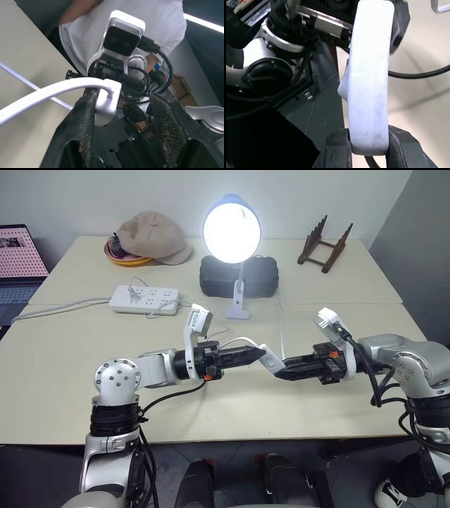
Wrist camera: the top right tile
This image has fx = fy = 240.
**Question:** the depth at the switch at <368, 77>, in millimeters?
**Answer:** approximately 83 mm

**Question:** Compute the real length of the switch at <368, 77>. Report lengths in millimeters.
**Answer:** approximately 59 mm

